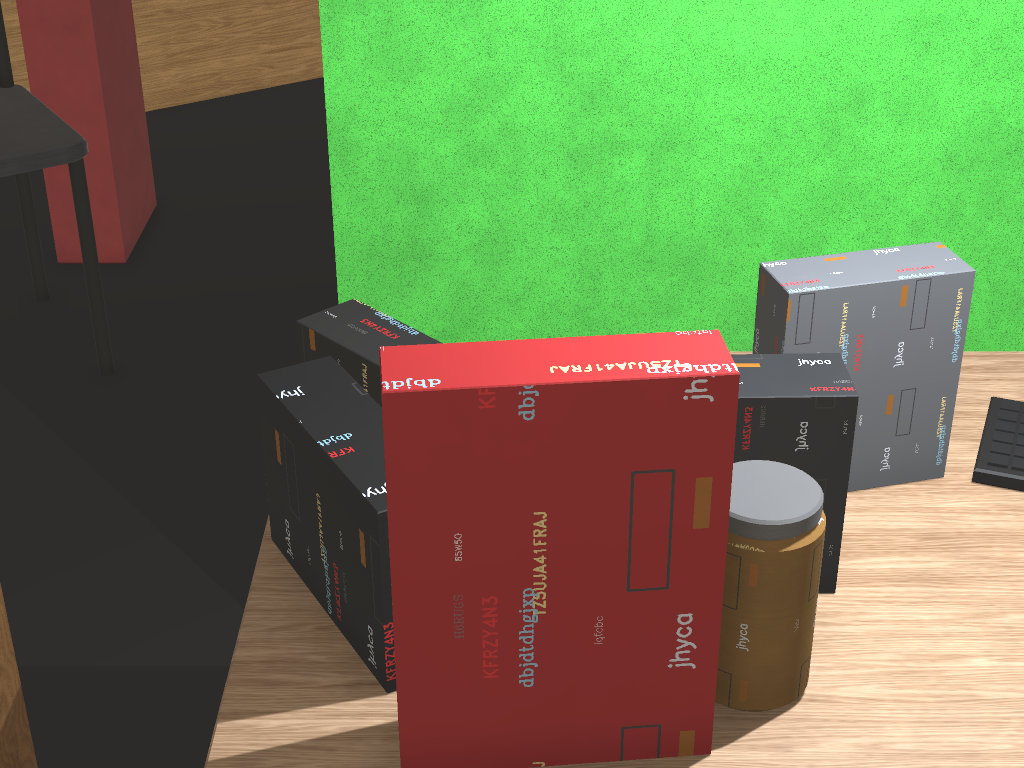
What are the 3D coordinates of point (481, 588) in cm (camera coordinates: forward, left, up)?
(91.5, 1.8, -12.0)

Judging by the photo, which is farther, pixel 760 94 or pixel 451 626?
pixel 760 94

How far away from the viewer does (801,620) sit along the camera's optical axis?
1000 mm

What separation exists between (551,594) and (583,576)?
0.073 ft

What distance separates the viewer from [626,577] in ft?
3.024

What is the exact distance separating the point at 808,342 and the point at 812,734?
312 millimetres

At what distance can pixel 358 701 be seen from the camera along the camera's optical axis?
104.4 centimetres

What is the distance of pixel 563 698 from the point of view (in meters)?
0.962

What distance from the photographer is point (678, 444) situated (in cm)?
88.0

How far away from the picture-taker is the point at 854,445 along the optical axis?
48.90 inches

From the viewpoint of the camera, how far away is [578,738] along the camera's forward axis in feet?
3.212

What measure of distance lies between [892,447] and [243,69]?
11.245 ft

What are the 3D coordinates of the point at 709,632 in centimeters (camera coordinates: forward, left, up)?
(94.8, -12.0, -15.1)

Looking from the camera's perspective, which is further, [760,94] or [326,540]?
[760,94]

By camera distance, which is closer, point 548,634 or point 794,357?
point 548,634

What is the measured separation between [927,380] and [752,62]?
548 millimetres

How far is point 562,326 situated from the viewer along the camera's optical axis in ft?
5.934
